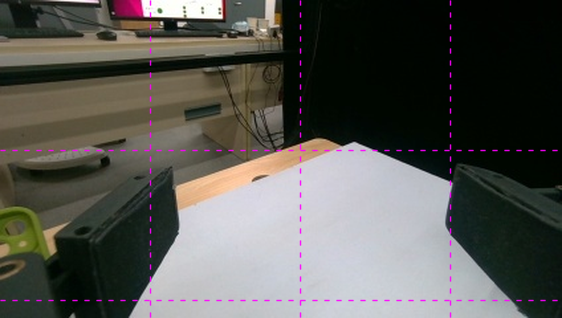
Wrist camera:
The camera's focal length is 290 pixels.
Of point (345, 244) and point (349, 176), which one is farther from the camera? point (349, 176)
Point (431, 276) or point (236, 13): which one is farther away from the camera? point (236, 13)
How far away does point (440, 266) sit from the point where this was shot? 35.0 centimeters
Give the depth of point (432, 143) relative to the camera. 126.4 centimeters
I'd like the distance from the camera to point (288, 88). 155.5 centimeters
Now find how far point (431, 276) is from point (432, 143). 106.8 centimeters
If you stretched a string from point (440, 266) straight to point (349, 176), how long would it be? 22.2 centimeters
